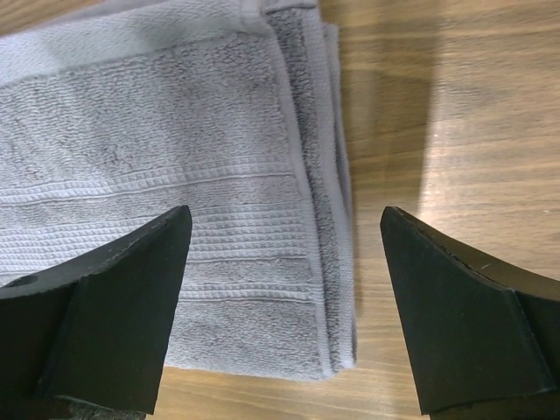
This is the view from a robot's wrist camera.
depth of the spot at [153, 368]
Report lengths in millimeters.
108 millimeters
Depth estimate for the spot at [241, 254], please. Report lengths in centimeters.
17.7 centimeters
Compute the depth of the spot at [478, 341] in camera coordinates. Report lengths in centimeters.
7.5 centimeters
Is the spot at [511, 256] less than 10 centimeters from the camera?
no
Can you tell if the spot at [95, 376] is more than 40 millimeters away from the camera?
yes
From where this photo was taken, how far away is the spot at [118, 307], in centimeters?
8.5 centimeters
